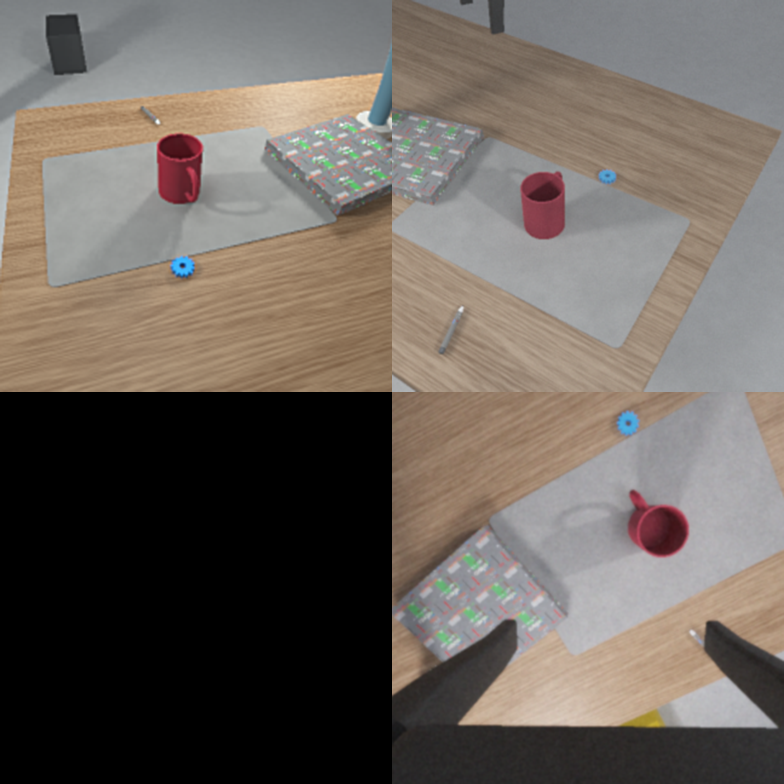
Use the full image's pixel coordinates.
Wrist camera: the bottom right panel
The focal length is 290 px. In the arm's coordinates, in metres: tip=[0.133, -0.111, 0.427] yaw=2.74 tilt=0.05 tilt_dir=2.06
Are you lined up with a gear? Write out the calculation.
Gear: pixel (631, 420)
Going straight down, the gripper lands at: (593, 545)
Error right in the picture: about 0.064 m
Error up in the picture: about 0.210 m
Picture right, in the arm's axes = (cos(yaw), sin(yaw)) = (cos(2.74), sin(2.74)) = (-0.920, 0.391)
Picture up, in the arm's axes = (-sin(yaw), cos(yaw)) = (-0.391, -0.920)
Move = error right * picture right + error up * picture up = 0.064 * (-0.920, 0.391) + 0.210 * (-0.391, -0.920) = (-0.141, -0.168) m
New position = tip + move = (0.133, -0.111) + (-0.141, -0.168) = (-0.008, -0.279) m
Distance to move = sqrt((-0.141)^2 + (-0.168)^2) = 0.219 m
Lined up (within 0.02 m)? 0.219 >= 0.02, so no
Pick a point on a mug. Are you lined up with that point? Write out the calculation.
Mug: pixel (656, 527)
Going straight down, the gripper lands at: (593, 545)
Error right in the picture: about 0.116 m
Error up in the picture: about 0.032 m
Picture right, in the arm's axes = (cos(yaw), sin(yaw)) = (cos(2.74), sin(2.74)) = (-0.920, 0.391)
Picture up, in the arm's axes = (-sin(yaw), cos(yaw)) = (-0.391, -0.920)
Move = error right * picture right + error up * picture up = 0.116 * (-0.920, 0.391) + 0.032 * (-0.391, -0.920) = (-0.119, 0.016) m
New position = tip + move = (0.133, -0.111) + (-0.119, 0.016) = (0.014, -0.095) m
Distance to move = sqrt((-0.119)^2 + 0.016^2) = 0.120 m
Lined up (within 0.02 m)? 0.120 >= 0.02, so no
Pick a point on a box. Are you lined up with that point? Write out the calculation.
Box: pixel (478, 599)
Going straight down, the gripper lands at: (593, 545)
Error right in the picture: about -0.208 m
Error up in the picture: about -0.095 m
Picture right, in the arm's axes = (cos(yaw), sin(yaw)) = (cos(2.74), sin(2.74)) = (-0.920, 0.391)
Picture up, in the arm's axes = (-sin(yaw), cos(yaw)) = (-0.391, -0.920)
Move = error right * picture right + error up * picture up = -0.208 * (-0.920, 0.391) + (-0.095) * (-0.391, -0.920) = (0.229, 0.006) m
New position = tip + move = (0.133, -0.111) + (0.229, 0.006) = (0.362, -0.105) m
Distance to move = sqrt(0.229^2 + 0.006^2) = 0.229 m
Lined up (within 0.02 m)? 0.229 >= 0.02, so no
